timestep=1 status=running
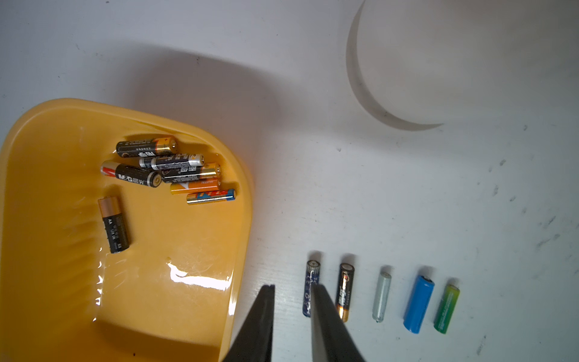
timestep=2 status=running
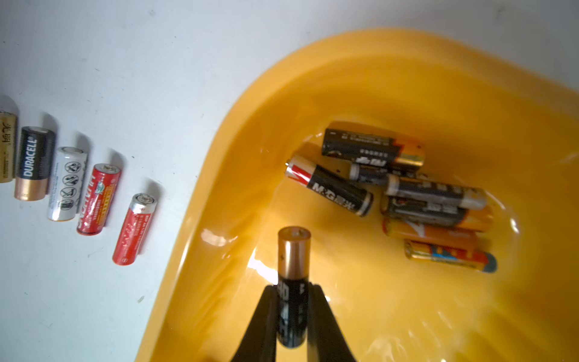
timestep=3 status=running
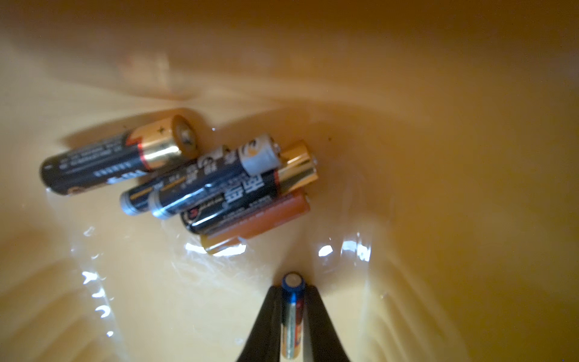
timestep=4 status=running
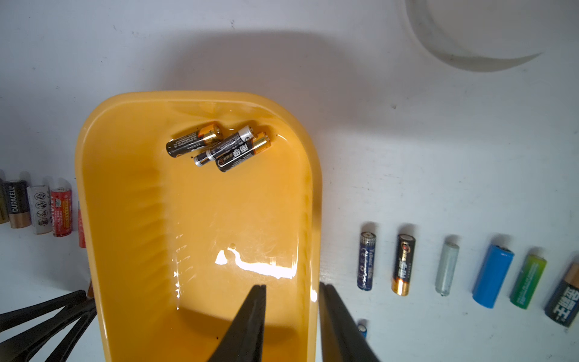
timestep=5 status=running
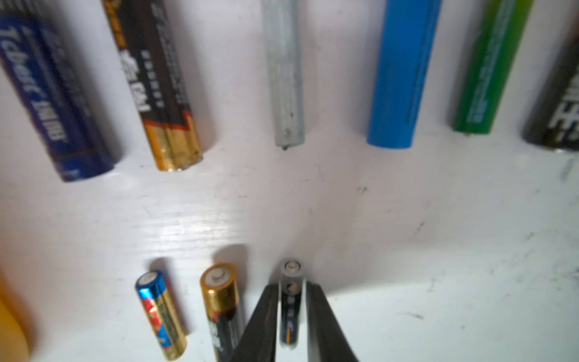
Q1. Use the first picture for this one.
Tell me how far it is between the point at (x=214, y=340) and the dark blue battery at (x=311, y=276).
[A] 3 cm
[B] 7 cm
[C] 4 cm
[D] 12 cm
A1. D

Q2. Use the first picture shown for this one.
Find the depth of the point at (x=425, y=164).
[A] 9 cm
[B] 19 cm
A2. B

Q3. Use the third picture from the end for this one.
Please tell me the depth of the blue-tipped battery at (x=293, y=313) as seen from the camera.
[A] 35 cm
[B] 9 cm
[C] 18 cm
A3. B

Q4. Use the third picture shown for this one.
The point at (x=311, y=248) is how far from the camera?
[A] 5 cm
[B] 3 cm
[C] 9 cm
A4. C

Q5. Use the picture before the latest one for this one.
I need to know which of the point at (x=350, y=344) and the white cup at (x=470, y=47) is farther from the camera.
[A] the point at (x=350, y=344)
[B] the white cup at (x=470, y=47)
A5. B

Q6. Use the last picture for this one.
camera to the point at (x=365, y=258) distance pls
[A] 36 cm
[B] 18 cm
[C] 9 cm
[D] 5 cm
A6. C

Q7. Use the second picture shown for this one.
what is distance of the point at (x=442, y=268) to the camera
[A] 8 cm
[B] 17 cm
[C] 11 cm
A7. C

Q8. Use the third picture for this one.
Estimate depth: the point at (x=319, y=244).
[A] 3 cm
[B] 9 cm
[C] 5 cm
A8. B

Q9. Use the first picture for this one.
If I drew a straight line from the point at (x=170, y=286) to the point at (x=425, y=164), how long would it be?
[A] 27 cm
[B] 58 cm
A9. A

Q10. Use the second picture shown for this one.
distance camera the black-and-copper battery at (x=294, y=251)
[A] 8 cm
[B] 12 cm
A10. A

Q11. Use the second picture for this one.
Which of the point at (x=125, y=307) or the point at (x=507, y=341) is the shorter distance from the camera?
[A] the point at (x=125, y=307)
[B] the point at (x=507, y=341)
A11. B

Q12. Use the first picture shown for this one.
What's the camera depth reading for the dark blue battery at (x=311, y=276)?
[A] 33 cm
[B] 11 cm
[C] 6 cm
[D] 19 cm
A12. D

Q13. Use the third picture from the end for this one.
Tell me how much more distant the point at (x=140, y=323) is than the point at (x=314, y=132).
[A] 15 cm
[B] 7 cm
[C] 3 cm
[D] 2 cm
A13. C

